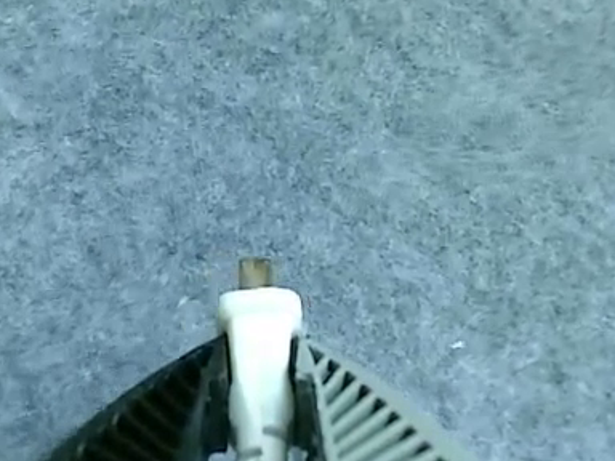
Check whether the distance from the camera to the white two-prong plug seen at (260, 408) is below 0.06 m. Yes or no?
No.
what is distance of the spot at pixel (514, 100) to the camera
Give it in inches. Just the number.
7.7
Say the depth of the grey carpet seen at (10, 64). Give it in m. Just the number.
0.197
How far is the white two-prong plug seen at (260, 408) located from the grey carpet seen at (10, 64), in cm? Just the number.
13.1
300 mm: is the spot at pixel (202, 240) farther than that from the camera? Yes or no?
No.
